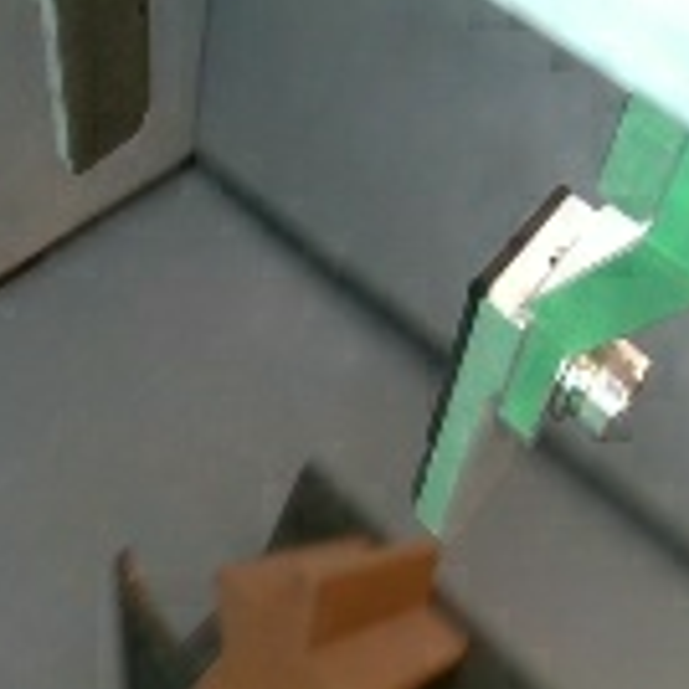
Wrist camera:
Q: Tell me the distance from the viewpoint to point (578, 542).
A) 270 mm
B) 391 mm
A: B
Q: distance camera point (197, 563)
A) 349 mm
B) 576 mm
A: A
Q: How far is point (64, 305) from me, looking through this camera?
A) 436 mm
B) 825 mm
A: A
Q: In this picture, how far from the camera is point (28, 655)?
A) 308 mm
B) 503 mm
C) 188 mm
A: A
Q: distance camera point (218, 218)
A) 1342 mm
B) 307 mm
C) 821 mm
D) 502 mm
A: D
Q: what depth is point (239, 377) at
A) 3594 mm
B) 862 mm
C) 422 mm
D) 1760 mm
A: C
